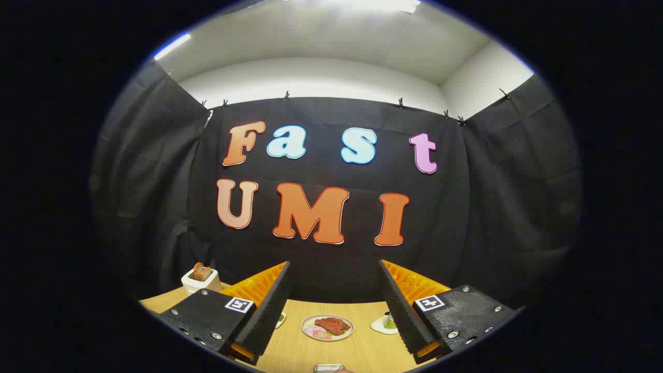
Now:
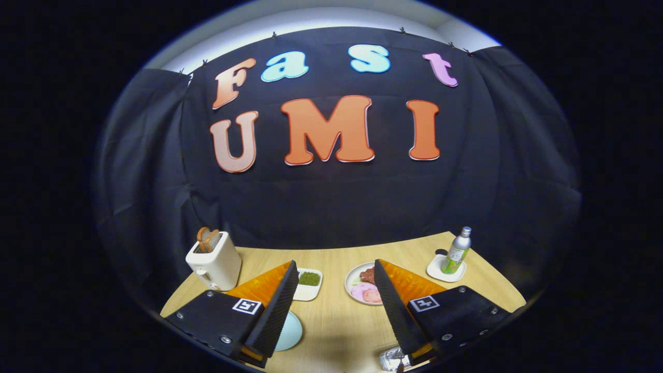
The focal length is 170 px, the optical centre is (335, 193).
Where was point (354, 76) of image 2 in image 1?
[341, 166]
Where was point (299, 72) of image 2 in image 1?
[297, 154]
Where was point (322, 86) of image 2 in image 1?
[313, 172]
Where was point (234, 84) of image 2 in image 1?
[244, 146]
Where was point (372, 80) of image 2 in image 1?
[355, 172]
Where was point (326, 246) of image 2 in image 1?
[294, 301]
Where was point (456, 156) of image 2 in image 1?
[420, 240]
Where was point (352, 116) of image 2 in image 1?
[331, 207]
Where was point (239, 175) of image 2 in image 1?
[234, 230]
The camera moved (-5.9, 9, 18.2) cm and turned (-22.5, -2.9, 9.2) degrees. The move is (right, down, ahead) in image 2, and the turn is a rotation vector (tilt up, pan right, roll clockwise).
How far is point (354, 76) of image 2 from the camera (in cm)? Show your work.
Same point in image 1: (341, 166)
Lens distortion: too large to triangulate
Depth ≈ 54.7 cm
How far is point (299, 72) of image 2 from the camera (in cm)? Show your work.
Same point in image 1: (297, 154)
Lens distortion: too large to triangulate
Depth ≈ 54.7 cm
